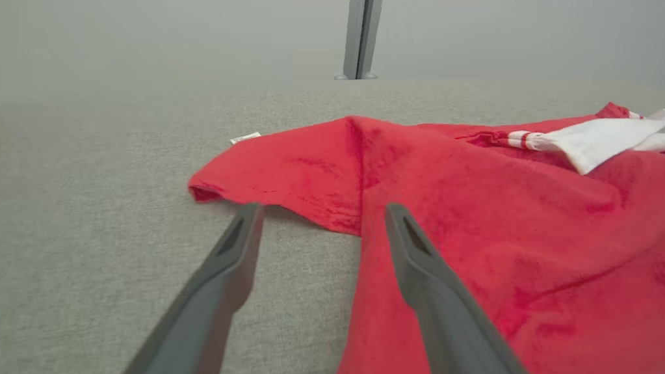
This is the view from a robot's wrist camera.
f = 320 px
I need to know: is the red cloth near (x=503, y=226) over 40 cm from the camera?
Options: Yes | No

No

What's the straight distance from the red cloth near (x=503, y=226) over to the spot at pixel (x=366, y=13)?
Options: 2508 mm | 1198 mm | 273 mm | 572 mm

572 mm

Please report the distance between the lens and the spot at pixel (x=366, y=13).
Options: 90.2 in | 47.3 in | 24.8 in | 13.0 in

24.8 in

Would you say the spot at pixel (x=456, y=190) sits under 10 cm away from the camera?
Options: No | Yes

No

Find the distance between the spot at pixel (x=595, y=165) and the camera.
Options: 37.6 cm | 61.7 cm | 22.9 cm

22.9 cm

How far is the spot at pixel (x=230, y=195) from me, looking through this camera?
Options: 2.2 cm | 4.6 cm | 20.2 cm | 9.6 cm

20.2 cm

